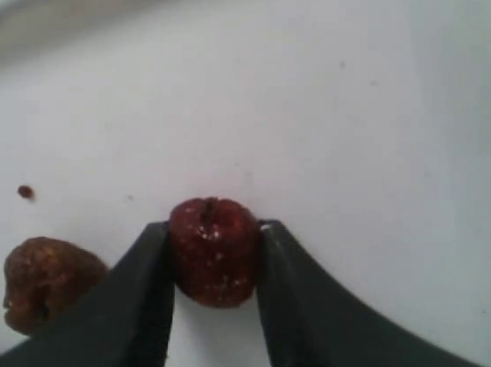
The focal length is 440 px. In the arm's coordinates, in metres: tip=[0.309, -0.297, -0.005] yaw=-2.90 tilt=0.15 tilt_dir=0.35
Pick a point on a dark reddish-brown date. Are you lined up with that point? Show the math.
Dark reddish-brown date: at (214, 232)
Going straight down, the gripper lands at: (215, 253)
Offset right in the image ≈ 0.001 m
Offset up in the image ≈ 0.014 m
Image right, in the arm's axes = (cos(yaw), sin(yaw)) = (cos(-2.90), sin(-2.90)) = (-0.971, -0.239)
Image up, in the arm's axes = (-sin(yaw), cos(yaw)) = (0.239, -0.971)
Move = offset right × image right + offset up × image up = 0.001 × (-0.971, -0.239) + 0.014 × (0.239, -0.971) = (0.002, -0.014) m
Target = tip + move = (0.309, -0.297) + (0.002, -0.014) = (0.311, -0.311) m
Length of the move = √(0.002² + (-0.014)²) = 0.014 m
Lined up (within 0.02 m)? 0.014 < 0.02, so yes
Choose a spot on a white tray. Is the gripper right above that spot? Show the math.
White tray: at (309, 83)
Going straight down, the gripper lands at: (215, 253)
Offset right in the image ≈ 0.022 m
Offset up in the image ≈ 0.047 m
Image right, in the arm's axes = (cos(yaw), sin(yaw)) = (cos(-2.90), sin(-2.90)) = (-0.971, -0.239)
Image up, in the arm's axes = (-sin(yaw), cos(yaw)) = (0.239, -0.971)
Move = offset right × image right + offset up × image up = 0.022 × (-0.971, -0.239) + 0.047 × (0.239, -0.971) = (-0.010, -0.051) m
Target = tip + move = (0.309, -0.297) + (-0.010, -0.051) = (0.299, -0.348) m
Length of the move = √((-0.010)² + (-0.051)²) = 0.052 m
Lined up (within 0.02 m)? 0.052 ≥ 0.02, so no
